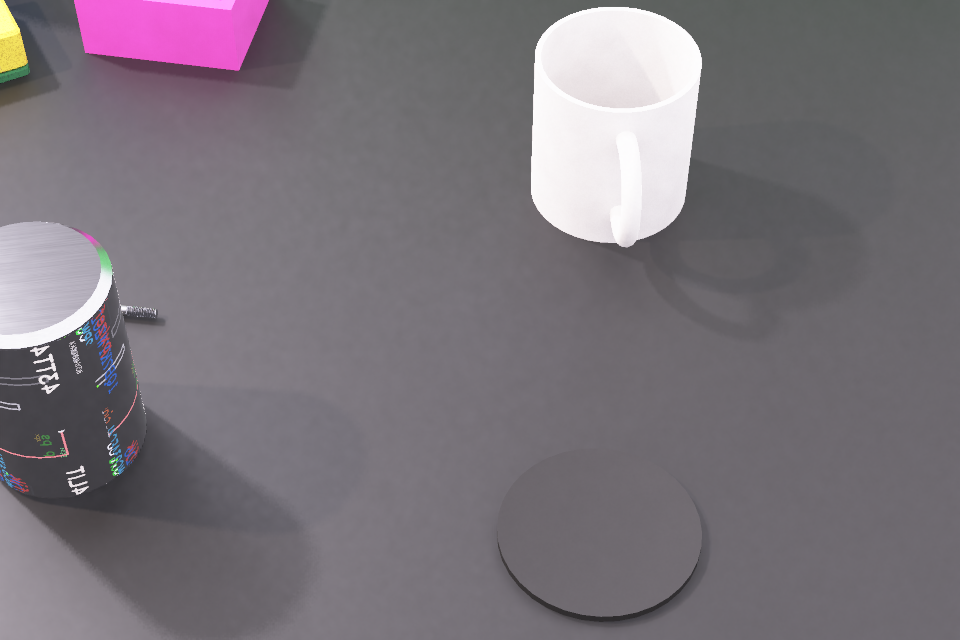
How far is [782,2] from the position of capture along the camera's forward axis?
40.20 inches

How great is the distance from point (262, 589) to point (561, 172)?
26.4 cm

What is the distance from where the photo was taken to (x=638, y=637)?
2.375 feet

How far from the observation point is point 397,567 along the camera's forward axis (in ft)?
2.45

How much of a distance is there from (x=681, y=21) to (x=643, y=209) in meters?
0.19

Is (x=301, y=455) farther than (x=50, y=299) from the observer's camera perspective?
Yes

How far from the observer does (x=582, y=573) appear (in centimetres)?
74.1

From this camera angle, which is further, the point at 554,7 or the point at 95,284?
the point at 554,7

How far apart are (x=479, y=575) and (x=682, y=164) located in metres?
0.25

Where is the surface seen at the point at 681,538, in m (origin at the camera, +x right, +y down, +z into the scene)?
(0.089, 0.097, 0.753)

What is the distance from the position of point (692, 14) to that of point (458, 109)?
163 millimetres

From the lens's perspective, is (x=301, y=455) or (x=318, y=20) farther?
(x=318, y=20)

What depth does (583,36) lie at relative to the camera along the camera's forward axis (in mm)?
881

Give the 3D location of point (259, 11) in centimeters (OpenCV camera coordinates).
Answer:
(-13.0, -18.2, 100.4)

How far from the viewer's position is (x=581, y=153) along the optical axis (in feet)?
2.77

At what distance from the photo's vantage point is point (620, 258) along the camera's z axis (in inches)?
34.49

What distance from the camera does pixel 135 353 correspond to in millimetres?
832
